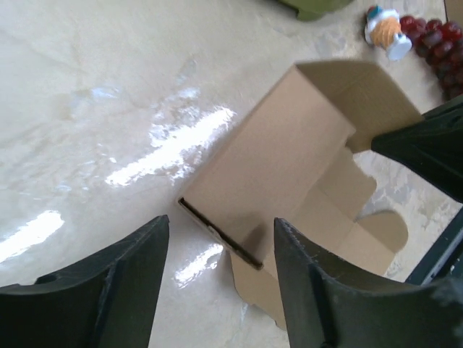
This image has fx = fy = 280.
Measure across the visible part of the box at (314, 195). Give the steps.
Physical size ≈ 20.4 cm
Endpoints: (235, 284), (404, 96)
Apparent size = √((404 - 235)² + (284 - 96)²) = 253 px
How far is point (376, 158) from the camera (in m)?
0.337
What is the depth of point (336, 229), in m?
0.303
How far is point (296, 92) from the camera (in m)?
0.173
